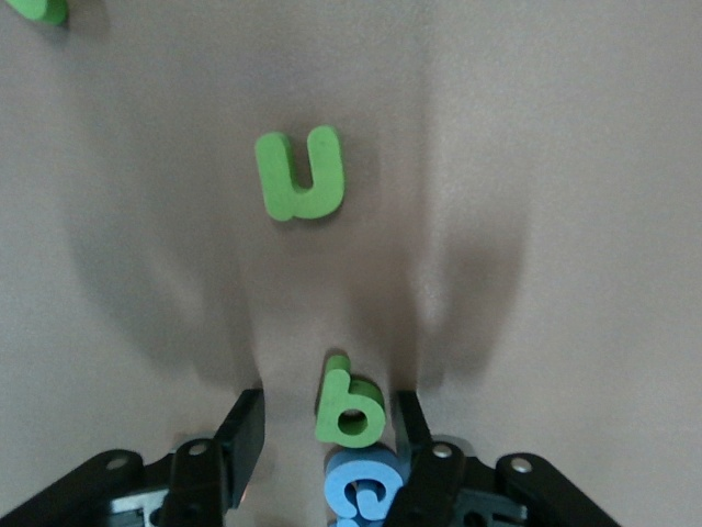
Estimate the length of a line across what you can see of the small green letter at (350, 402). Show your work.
Real span ≈ 2.1 cm
Opposite edges: (321, 397), (382, 408)
Span in pixels = √((382 − 321)² + (408 − 397)²) = 62 px
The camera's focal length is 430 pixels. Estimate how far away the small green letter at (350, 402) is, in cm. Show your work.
Depth = focal length × real span ÷ span in pixels = 430 × 2.1 ÷ 62 = 14.6 cm
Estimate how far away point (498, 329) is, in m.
0.139
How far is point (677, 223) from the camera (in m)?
0.123
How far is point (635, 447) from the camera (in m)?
0.154
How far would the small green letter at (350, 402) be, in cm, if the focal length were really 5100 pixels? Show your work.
Depth = focal length × real span ÷ span in pixels = 5100 × 2.1 ÷ 62 = 172.7 cm
